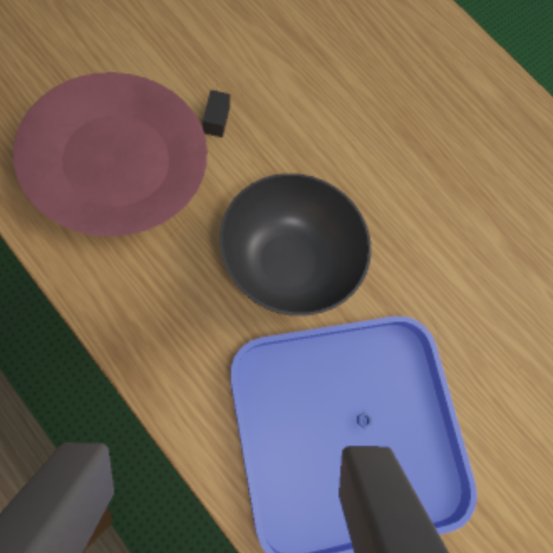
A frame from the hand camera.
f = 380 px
> Estimate how much forward motion is left before the fingertips draw even with the bowl located at (295, 243). I need it in cm.
about 33.8cm
> Determine the axial distance between the fingertips and the block. I need it in cm.
about 38.9cm
> sideways offset the plate located at (109, 155) vs gripper
I need it in cm.
left 15.9cm
